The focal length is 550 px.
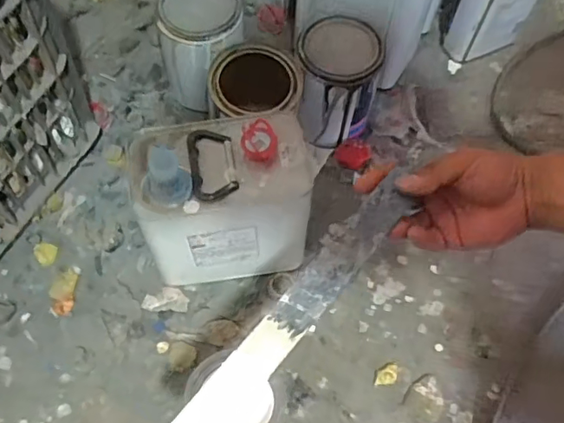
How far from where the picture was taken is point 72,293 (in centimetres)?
61.8

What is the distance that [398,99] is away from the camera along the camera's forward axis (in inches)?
31.87

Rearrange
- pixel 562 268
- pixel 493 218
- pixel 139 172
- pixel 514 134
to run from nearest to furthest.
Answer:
pixel 493 218
pixel 139 172
pixel 562 268
pixel 514 134

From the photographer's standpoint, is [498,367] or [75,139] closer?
[498,367]

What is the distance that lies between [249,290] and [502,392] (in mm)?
301

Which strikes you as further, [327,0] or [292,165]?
[327,0]

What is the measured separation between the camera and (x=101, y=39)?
85.5cm

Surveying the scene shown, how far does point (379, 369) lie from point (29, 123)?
0.466 meters

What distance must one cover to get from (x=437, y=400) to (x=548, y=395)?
0.125 m

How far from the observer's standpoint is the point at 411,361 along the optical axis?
0.610 meters

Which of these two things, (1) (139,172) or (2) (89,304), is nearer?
(1) (139,172)

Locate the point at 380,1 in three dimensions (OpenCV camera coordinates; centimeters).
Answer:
(12.0, -25.6, 70.3)

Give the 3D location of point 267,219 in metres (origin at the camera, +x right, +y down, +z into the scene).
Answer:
(-0.015, 0.009, 0.548)

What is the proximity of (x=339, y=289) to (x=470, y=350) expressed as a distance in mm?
284

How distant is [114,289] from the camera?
62.6cm

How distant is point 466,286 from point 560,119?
324 millimetres

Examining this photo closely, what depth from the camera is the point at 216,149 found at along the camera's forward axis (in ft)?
1.822

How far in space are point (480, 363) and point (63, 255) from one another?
0.503 m

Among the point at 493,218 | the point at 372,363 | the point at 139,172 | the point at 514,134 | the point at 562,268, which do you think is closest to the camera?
the point at 493,218

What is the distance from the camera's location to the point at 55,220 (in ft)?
2.220

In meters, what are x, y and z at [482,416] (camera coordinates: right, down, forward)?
(0.216, 0.221, 0.585)

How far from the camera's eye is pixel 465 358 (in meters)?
0.617

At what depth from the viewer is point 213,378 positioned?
1.280ft
